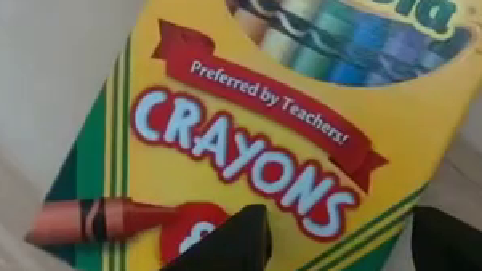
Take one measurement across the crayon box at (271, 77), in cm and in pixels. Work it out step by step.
True size ≈ 6.6 cm
Edges: (145, 9), (435, 166)
Size in pixels = sqrt((435 - 145)^2 + (166 - 9)^2) = 330 px
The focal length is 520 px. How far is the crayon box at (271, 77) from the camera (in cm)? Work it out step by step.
Distance = focal length * true size / size in pixels = 520 * 6.6 / 330 = 10.4 cm
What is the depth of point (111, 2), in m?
0.11
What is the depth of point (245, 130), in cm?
10.2
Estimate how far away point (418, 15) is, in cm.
10.2
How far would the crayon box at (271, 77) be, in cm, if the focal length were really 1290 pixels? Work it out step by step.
Distance = focal length * true size / size in pixels = 1290 * 6.6 / 330 = 25.8 cm
